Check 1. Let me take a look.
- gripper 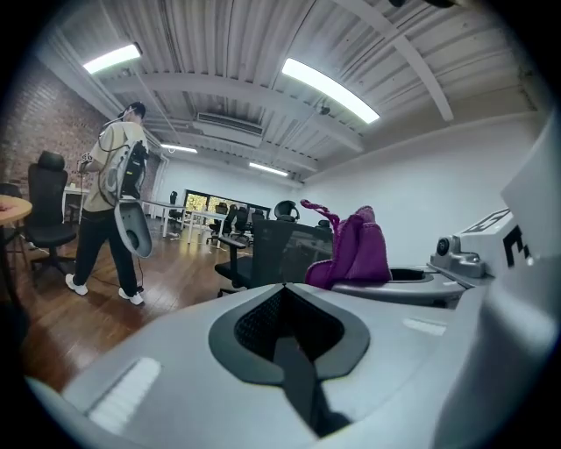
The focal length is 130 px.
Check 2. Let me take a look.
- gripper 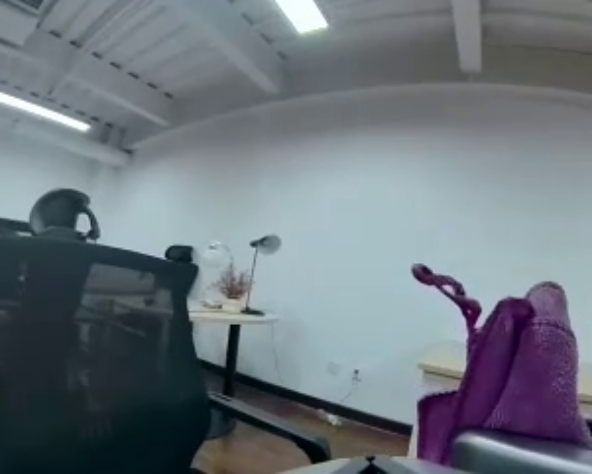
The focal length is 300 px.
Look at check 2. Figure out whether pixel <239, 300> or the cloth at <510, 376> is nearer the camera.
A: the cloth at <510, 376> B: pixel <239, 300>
A
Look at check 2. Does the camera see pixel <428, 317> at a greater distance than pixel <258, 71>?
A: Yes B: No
B
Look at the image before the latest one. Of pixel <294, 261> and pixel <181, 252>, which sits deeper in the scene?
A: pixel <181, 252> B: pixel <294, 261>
A
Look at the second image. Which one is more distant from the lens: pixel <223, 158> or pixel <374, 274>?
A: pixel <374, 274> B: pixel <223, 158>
B
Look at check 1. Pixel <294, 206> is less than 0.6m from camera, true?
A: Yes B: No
B
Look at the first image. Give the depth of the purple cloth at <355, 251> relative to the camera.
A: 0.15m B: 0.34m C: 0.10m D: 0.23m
C
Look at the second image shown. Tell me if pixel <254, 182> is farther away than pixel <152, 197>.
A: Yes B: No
B
